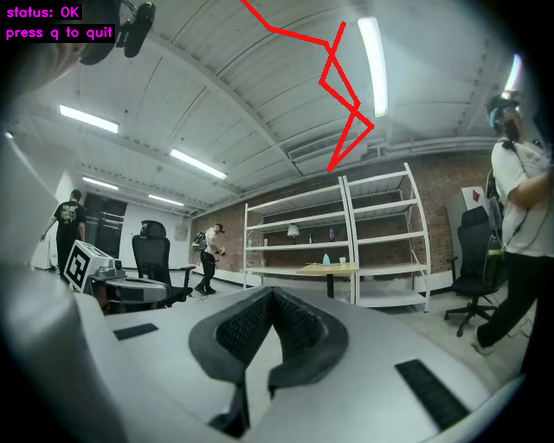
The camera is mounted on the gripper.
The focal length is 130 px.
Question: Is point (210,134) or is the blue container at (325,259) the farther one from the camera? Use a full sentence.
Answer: In this photo, of point (210,134) and the blue container at (325,259), the more distant one is point (210,134).

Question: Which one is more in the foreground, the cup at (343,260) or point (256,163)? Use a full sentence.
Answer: Of the two, the cup at (343,260) and point (256,163), the one nearest the camera is the cup at (343,260).

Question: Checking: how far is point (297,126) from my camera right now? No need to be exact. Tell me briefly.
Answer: Measured from the camera, point (297,126) is 1.9 m away.

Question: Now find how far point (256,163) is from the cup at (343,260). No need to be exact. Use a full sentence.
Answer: As the crow flies, the cup at (343,260) to point (256,163) is 2.6 m.

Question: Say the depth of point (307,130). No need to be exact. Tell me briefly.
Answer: Point (307,130) is at a depth of 1.9 m.

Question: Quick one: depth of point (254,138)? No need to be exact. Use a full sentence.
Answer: Relative to the camera, point (254,138) sits at a depth of 2.1 m.

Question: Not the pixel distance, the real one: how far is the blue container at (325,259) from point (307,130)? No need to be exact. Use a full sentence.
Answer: The straight-line distance between the blue container at (325,259) and point (307,130) is 2.0 m.

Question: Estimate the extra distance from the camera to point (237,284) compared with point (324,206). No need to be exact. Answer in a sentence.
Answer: The distance from the camera to point (237,284) minus the distance to point (324,206) comes out to 0.8 m.

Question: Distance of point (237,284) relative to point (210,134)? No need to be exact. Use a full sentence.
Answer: A straight line from point (210,134) to point (237,284) would be 3.5 m long.

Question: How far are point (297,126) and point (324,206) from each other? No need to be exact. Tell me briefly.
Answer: The distance from point (297,126) to point (324,206) is 1.5 m.

